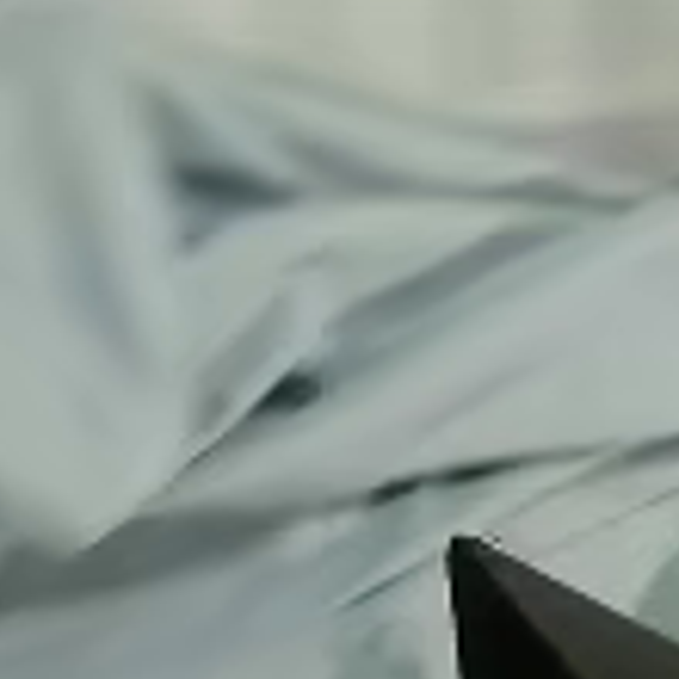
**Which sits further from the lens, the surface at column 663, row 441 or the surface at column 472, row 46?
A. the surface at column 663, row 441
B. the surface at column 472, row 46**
A. the surface at column 663, row 441

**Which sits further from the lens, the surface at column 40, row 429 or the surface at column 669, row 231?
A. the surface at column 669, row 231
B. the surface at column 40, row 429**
A. the surface at column 669, row 231

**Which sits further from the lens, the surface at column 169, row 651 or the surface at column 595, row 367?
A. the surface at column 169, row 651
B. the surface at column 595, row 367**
B. the surface at column 595, row 367

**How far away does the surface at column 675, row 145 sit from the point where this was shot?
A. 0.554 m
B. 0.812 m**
A. 0.554 m

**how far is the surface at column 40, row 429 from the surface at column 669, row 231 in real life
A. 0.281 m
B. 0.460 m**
A. 0.281 m

